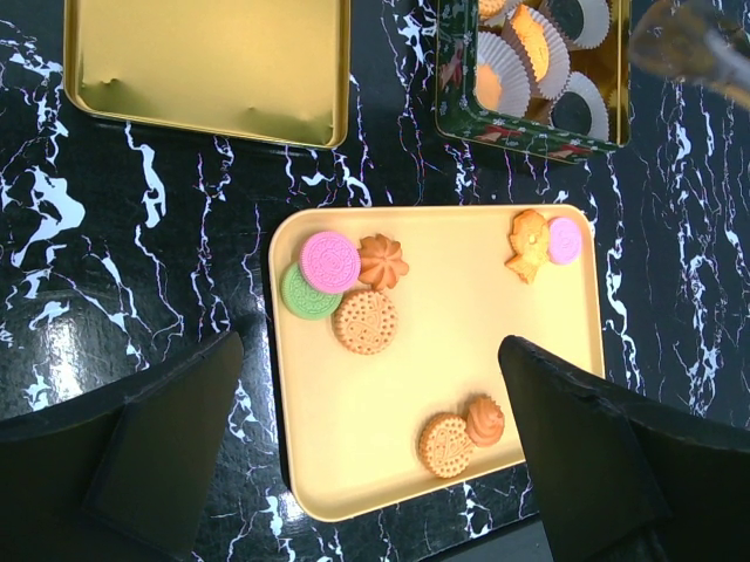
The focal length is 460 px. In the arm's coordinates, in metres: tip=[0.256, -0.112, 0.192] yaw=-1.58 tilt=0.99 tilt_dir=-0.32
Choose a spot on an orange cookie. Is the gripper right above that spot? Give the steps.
Orange cookie: pixel (447, 447)
Going straight down, the gripper lands at: (261, 326)
Error right in the picture ≈ 0.143 m
Error up in the picture ≈ -0.096 m
Picture right, in the arm's axes = (cos(yaw), sin(yaw)) = (cos(-1.58), sin(-1.58)) = (-0.009, -1.000)
Picture up, in the arm's axes = (-sin(yaw), cos(yaw)) = (1.000, -0.009)
Move = error right × picture right + error up × picture up = 0.143 × (-0.009, -1.000) + (-0.096) × (1.000, -0.009) = (-0.097, -0.142) m
New position = tip + move = (0.256, -0.112) + (-0.097, -0.142) = (0.159, -0.254) m
Length of the move = √((-0.097)² + (-0.142)²) = 0.172 m
Lined up (within 0.02 m)? 0.172 ≥ 0.02, so no
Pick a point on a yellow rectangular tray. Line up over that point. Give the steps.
Yellow rectangular tray: pixel (246, 69)
Going straight down, the gripper lands at: (261, 326)
Error right in the picture ≈ -0.016 m
Error up in the picture ≈ 0.177 m
Picture right, in the arm's axes = (cos(yaw), sin(yaw)) = (cos(-1.58), sin(-1.58)) = (-0.009, -1.000)
Picture up, in the arm's axes = (-sin(yaw), cos(yaw)) = (1.000, -0.009)
Move = error right × picture right + error up × picture up = -0.016 × (-0.009, -1.000) + 0.177 × (1.000, -0.009) = (0.177, 0.014) m
New position = tip + move = (0.256, -0.112) + (0.177, 0.014) = (0.433, -0.098) m
Length of the move = √(0.177² + 0.014²) = 0.178 m
Lined up already (within 0.02 m)? 0.178 ≥ 0.02, so no
